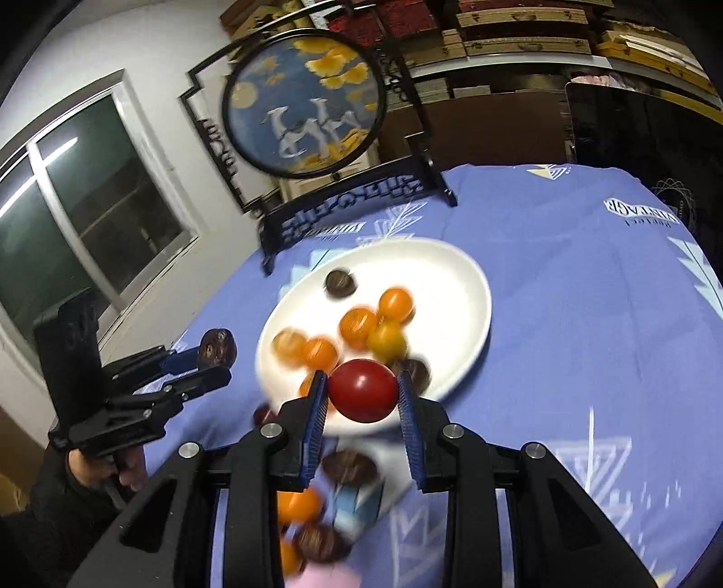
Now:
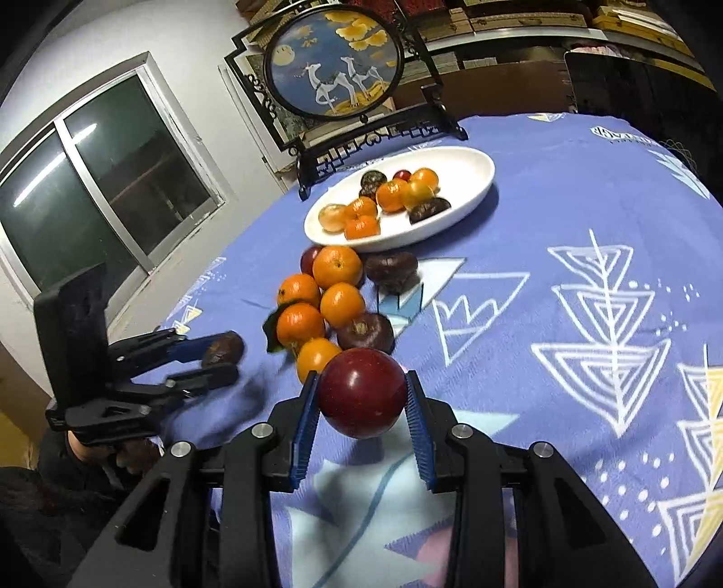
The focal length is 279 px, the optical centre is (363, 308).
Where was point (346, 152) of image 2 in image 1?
[315, 215]
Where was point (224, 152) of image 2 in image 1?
[198, 182]
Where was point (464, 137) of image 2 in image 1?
[453, 202]
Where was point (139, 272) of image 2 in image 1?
[111, 311]
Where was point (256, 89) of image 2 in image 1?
[212, 139]
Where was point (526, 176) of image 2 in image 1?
[527, 297]
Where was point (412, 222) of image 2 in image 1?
hidden
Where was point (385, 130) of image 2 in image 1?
[361, 190]
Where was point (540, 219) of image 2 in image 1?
[536, 389]
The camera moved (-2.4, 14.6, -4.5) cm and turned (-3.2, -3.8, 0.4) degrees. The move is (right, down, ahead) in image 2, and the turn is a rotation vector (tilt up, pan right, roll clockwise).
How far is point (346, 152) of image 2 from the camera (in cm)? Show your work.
Same point in image 1: (315, 215)
Lens distortion: too large to triangulate
Depth ≈ 58.0 cm
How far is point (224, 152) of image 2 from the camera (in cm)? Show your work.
Same point in image 1: (198, 182)
Lens distortion: too large to triangulate
Depth ≈ 120.4 cm
